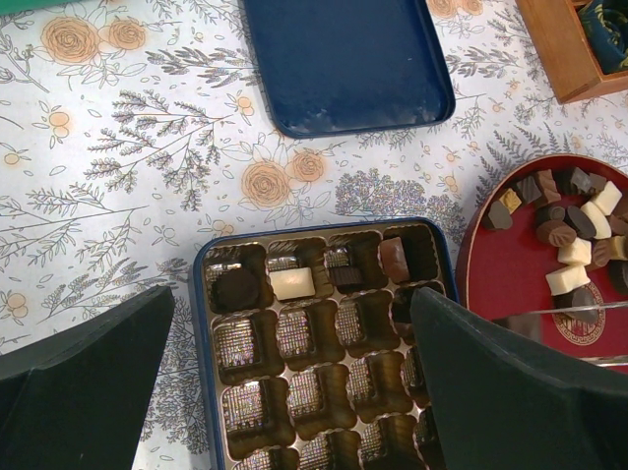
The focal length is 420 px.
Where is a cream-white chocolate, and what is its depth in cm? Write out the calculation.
Position in the image: (567, 279)
Edges: (549, 286), (585, 272)
Size in the image = sqrt((585 - 549)**2 + (286 - 272)**2) = 39 px
True size ~ 3.7 cm
Depth = focal length * true size / size in the image = 420 * 3.7 / 39 = 39.8 cm
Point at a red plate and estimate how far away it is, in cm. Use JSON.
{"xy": [506, 263], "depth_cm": 39.3}
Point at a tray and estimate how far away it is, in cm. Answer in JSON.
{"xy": [352, 66], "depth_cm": 38.7}
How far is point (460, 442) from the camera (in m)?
0.106
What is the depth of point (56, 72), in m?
0.307
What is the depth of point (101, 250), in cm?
29.3
